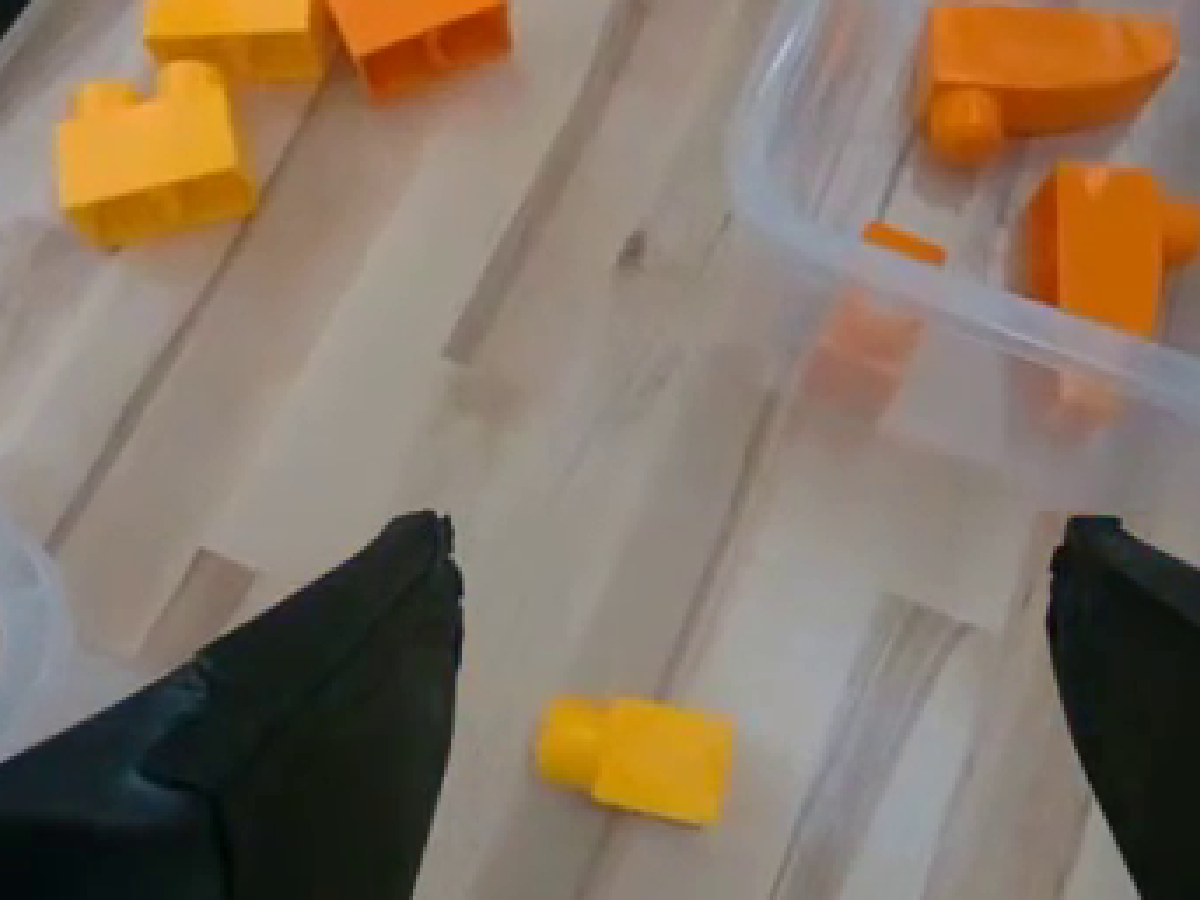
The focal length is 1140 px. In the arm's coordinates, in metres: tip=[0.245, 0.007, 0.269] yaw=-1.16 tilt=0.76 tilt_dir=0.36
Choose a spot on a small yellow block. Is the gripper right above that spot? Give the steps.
Small yellow block: at (634, 754)
Going straight down, the gripper lands at: (653, 763)
Offset right in the image: about -0.006 m
Offset up in the image: about 0.002 m
Image right, in the arm's axes = (cos(yaw), sin(yaw)) = (cos(-1.16), sin(-1.16)) = (0.399, -0.917)
Image up, in the arm's axes = (-sin(yaw), cos(yaw)) = (0.917, 0.399)
Move = offset right * image right + offset up * image up = -0.006 * (0.399, -0.917) + 0.002 * (0.917, 0.399) = (-0.001, 0.006) m
Target = tip + move = (0.245, 0.007) + (-0.001, 0.006) = (0.244, 0.013) m
Distance to move = sqrt((-0.001)^2 + 0.006^2) = 0.006 m
Lined up (within 0.02 m)? 0.006 < 0.02, so yes
